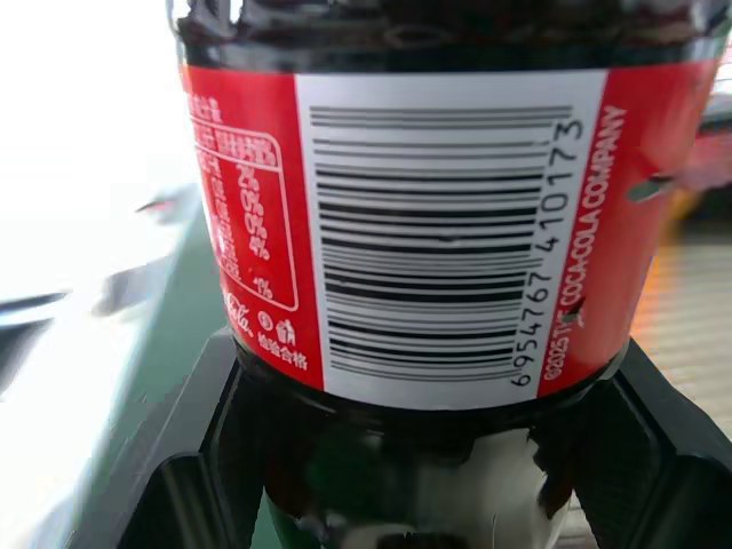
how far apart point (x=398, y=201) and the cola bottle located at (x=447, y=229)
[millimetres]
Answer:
~6 millimetres.
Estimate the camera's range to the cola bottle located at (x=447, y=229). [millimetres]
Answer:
~51 millimetres.
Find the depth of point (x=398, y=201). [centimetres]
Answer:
~5.0 centimetres.
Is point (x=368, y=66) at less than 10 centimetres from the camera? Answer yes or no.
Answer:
Yes.
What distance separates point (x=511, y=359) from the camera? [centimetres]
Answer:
~5.6 centimetres.
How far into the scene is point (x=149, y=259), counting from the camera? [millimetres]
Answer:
~311 millimetres.
